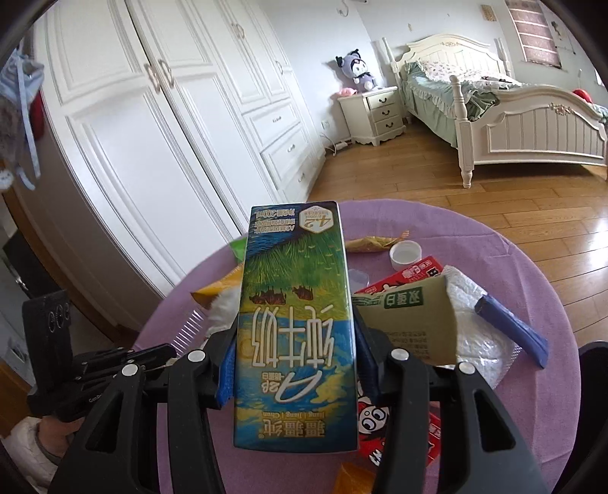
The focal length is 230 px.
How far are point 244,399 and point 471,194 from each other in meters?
1.506

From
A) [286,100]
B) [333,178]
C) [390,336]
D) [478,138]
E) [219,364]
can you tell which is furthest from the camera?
[333,178]

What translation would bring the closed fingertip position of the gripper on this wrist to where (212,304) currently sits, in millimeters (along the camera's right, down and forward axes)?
(-90, 16, 98)

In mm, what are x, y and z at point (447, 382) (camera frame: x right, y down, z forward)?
(53, 45, 61)

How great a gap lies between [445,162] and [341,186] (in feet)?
2.875

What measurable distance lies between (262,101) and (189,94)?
25.12 inches

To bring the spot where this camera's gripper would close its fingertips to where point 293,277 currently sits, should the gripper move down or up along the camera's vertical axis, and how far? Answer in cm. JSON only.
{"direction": "up", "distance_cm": 2.7}

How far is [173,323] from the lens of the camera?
1.003 ft

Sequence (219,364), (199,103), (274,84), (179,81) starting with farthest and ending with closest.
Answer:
(274,84)
(199,103)
(179,81)
(219,364)

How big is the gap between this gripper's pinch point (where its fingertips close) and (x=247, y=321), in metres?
0.044

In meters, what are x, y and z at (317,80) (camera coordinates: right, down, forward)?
(0.215, -1.895, 2.045)

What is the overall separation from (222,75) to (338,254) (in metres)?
1.239

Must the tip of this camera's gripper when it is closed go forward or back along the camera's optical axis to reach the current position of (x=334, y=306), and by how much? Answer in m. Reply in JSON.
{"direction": "back", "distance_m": 0.038}

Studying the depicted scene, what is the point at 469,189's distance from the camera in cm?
112.2

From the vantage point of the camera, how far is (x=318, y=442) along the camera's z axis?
0.211 ft

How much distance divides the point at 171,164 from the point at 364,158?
6.086ft

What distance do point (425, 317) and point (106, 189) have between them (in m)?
0.701

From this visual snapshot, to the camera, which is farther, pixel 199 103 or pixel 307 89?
pixel 307 89

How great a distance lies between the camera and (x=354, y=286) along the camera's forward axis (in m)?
0.229

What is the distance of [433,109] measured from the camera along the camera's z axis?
1.364 metres

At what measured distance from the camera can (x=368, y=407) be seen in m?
0.125

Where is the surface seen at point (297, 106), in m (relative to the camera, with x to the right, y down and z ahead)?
(-0.008, -1.265, 1.732)

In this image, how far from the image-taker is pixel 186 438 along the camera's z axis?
4.0 cm

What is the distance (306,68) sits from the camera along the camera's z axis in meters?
1.927

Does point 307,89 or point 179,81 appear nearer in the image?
point 179,81

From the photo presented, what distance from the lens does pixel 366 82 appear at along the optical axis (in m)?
2.008

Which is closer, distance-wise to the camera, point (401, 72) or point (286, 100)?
point (286, 100)
